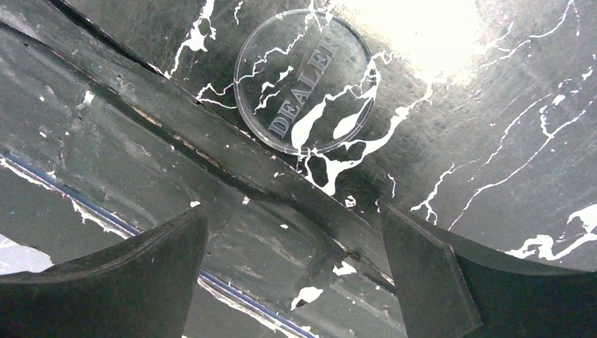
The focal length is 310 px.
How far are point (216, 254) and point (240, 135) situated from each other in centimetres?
7.8

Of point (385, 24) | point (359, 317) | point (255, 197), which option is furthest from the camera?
point (359, 317)

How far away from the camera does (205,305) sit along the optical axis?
19.8cm

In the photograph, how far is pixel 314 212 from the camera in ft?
0.588

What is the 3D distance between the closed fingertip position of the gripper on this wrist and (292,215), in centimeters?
3.0

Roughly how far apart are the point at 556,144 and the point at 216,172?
17.2 centimetres

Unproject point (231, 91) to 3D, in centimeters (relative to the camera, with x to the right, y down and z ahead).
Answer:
(-3.2, -3.9, 14.6)

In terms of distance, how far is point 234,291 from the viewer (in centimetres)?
19.7

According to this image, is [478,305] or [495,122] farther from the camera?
[495,122]

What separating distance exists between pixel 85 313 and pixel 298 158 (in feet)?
0.360

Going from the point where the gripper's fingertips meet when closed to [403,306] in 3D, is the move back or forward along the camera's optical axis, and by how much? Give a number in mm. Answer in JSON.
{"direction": "back", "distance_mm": 29}

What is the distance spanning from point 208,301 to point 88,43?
0.160 metres

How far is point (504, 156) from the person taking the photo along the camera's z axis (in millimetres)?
149

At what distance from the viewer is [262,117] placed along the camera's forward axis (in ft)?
0.474

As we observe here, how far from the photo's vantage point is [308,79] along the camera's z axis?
13.7cm

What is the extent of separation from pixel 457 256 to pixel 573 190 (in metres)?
0.121

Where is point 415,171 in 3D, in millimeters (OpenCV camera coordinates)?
(59, 0, 155)

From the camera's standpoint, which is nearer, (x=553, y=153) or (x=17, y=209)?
(x=553, y=153)

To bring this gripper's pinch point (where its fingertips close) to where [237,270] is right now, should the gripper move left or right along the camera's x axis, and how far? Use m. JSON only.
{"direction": "left", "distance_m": 0.037}

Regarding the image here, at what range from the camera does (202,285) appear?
0.192 m

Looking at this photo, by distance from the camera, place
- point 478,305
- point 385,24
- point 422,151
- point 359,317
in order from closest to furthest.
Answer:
point 478,305 < point 385,24 < point 422,151 < point 359,317

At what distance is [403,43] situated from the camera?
0.435 feet

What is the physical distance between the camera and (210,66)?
142 mm

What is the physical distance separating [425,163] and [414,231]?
5.8 cm

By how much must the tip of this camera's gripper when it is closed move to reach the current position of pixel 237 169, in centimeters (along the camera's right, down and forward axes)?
(-3.3, -2.1, 2.3)

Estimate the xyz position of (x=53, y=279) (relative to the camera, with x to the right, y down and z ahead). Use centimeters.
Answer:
(-5.0, 2.2, 6.2)
